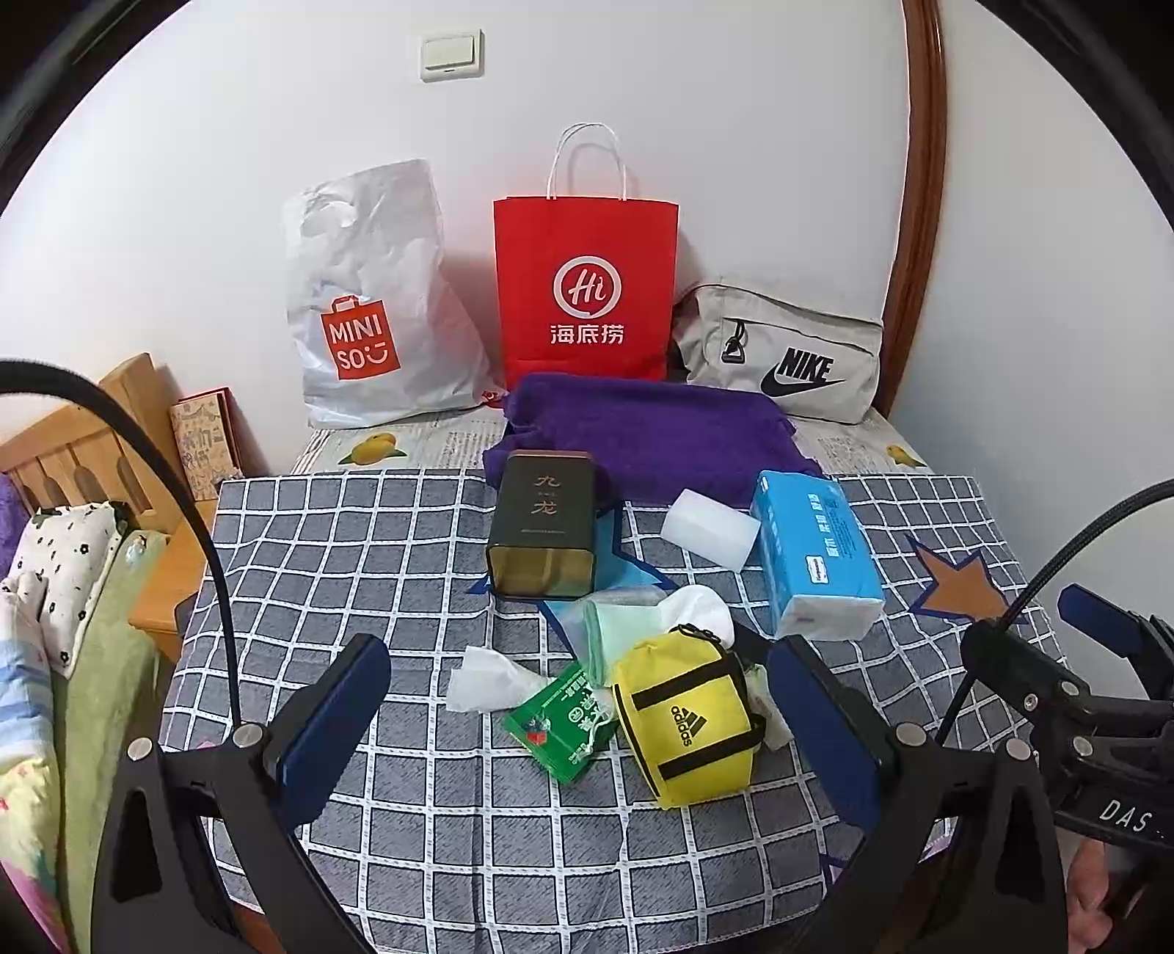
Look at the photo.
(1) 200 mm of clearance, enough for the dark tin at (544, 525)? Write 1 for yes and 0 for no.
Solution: 1
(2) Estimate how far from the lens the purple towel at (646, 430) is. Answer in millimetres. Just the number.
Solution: 545
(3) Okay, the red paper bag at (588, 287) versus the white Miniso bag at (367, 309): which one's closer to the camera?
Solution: white Miniso bag
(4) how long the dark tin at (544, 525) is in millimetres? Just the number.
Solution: 130
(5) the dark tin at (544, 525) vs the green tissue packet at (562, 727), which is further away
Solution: dark tin
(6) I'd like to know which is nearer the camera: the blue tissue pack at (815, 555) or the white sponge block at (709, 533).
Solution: blue tissue pack
